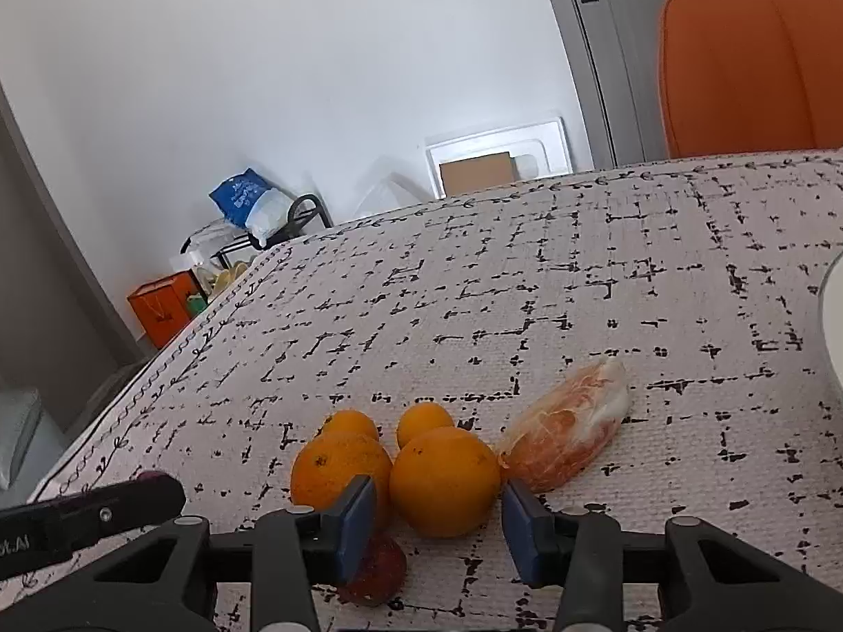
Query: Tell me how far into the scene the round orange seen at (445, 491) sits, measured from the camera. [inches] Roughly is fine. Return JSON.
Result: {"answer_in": 6}
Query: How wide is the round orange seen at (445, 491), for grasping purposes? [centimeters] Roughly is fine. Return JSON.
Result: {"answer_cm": 4}
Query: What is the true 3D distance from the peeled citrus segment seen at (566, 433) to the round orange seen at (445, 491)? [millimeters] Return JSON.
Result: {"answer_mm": 47}
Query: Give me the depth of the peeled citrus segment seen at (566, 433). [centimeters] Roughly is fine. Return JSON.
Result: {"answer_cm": 17}
